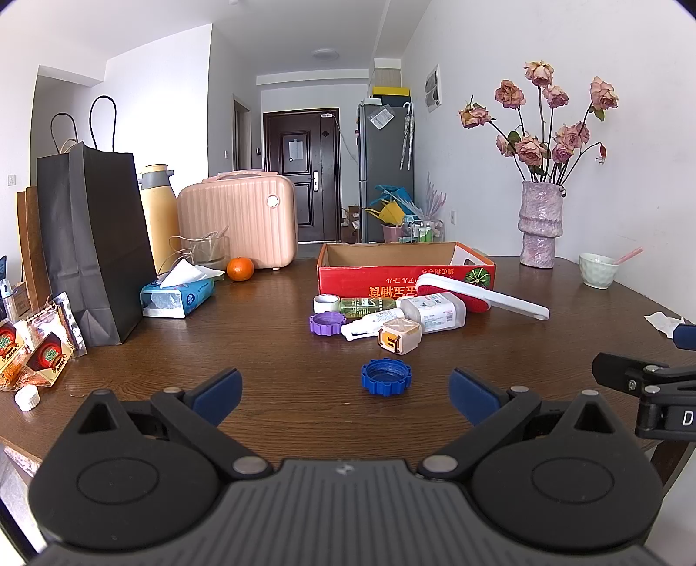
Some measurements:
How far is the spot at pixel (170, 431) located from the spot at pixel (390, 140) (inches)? My estimate is 135.7 in.
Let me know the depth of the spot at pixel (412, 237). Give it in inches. It's roughly 93.7 in from the lens.
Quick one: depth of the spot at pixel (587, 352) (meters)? I'd say 0.374 m.
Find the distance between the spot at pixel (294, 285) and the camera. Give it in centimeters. Estimated at 69.3 cm.
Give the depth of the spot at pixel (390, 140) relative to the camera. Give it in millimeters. Looks like 3094 mm.
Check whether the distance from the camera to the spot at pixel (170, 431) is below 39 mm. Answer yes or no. no
